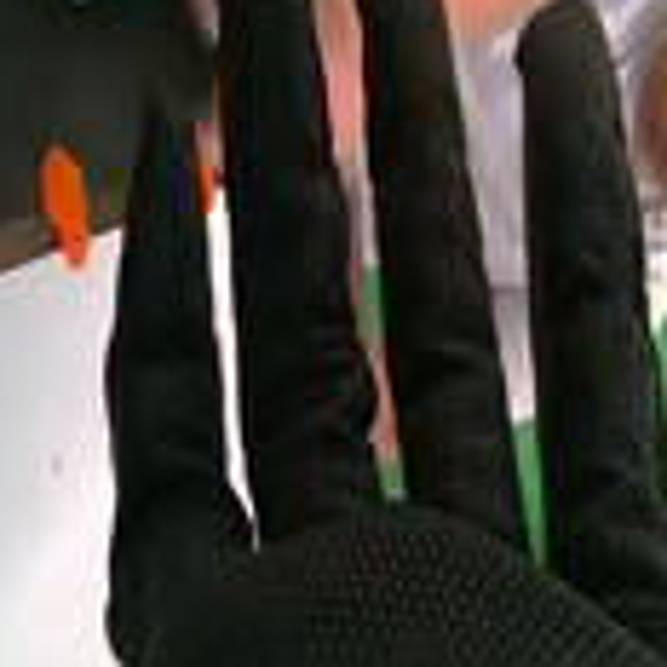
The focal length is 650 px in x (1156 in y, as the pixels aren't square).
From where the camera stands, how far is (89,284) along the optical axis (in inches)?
7.76

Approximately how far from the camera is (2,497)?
16.8 cm

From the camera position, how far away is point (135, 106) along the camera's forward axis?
21.9cm

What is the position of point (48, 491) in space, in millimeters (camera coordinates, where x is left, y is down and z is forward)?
(74, 23, 182)

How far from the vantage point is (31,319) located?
17.7 cm

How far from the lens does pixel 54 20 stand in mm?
185

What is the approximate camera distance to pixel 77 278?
0.19m

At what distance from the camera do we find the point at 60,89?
187 millimetres

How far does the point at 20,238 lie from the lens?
0.569 feet

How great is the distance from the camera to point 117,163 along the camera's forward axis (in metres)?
0.21
